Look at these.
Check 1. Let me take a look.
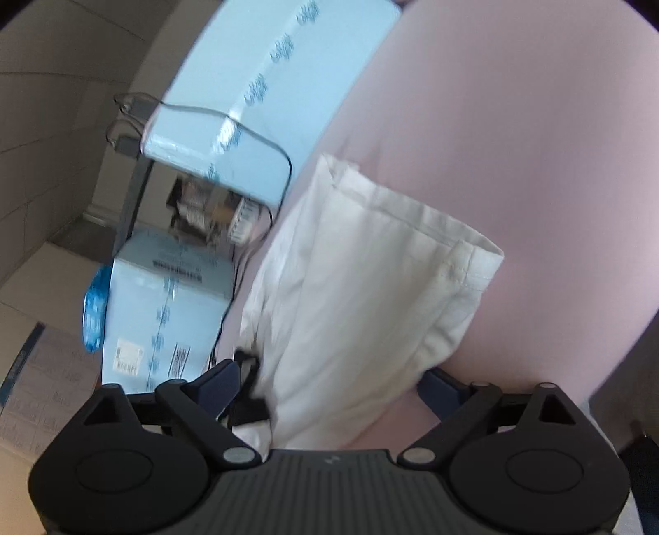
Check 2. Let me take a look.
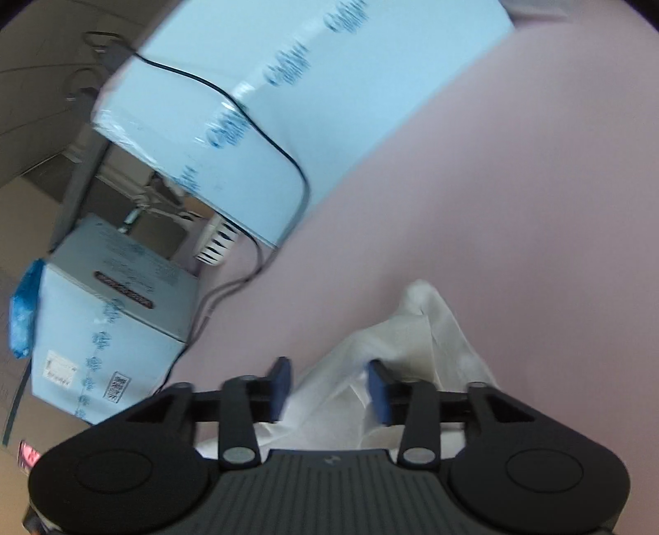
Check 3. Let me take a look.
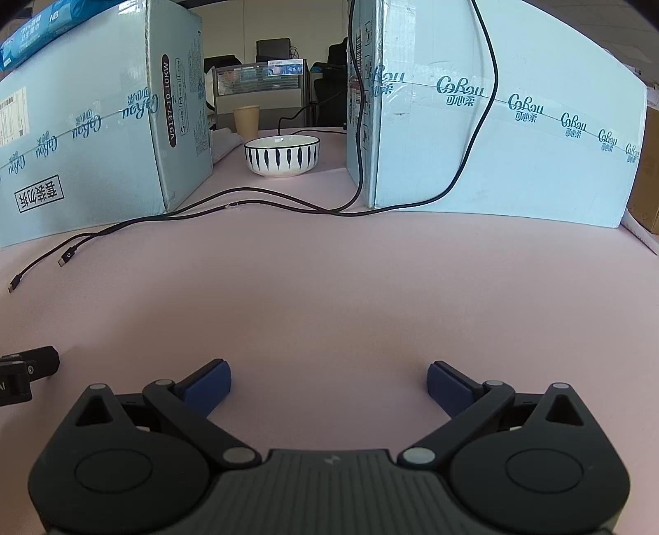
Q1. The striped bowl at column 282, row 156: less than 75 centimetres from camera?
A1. yes

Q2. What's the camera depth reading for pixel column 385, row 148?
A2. 27.6 centimetres

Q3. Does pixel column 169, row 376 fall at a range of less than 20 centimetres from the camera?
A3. yes

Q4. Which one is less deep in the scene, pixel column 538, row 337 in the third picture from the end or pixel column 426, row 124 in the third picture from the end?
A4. pixel column 538, row 337 in the third picture from the end

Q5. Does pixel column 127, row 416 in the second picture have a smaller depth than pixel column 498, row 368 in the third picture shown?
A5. yes

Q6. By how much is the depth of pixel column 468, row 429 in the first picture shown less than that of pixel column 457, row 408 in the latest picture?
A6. 3.7 centimetres

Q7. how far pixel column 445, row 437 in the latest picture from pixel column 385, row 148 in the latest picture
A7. 27.8 centimetres

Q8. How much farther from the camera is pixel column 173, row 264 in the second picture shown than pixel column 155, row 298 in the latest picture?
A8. 35.9 centimetres

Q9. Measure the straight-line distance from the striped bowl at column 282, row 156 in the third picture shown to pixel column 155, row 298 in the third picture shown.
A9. 27.2 centimetres

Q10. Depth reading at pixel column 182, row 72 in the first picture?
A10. 35.9 centimetres

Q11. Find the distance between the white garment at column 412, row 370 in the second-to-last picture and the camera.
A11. 12.3 centimetres

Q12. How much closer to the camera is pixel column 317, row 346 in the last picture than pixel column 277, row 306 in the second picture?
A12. 14.1 centimetres

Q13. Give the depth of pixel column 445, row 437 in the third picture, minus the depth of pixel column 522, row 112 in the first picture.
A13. -7.5 centimetres

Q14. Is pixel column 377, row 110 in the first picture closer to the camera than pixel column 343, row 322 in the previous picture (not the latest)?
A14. no

